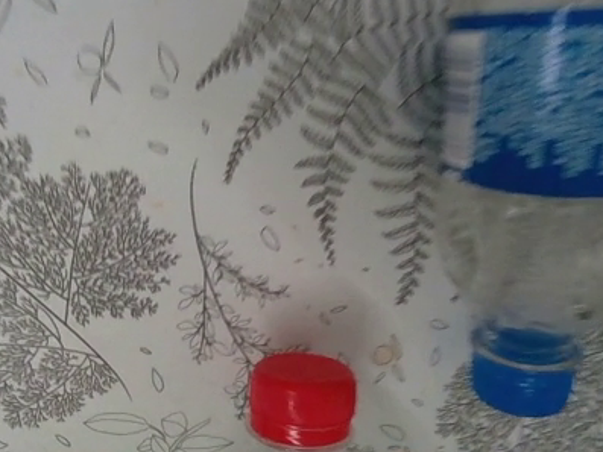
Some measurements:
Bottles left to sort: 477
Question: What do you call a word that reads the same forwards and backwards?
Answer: A word that reads the same forwards and backwards is called a palindrome.

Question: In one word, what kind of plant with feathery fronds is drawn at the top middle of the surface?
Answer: Fern

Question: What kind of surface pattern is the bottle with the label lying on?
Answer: a plant-patterned surface

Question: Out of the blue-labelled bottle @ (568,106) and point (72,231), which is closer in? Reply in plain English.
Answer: The blue-labelled bottle @ (568,106) is closer.

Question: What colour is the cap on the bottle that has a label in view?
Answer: The cap on that bottle is blue.

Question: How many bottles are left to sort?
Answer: There are 477 bottles left to sort.

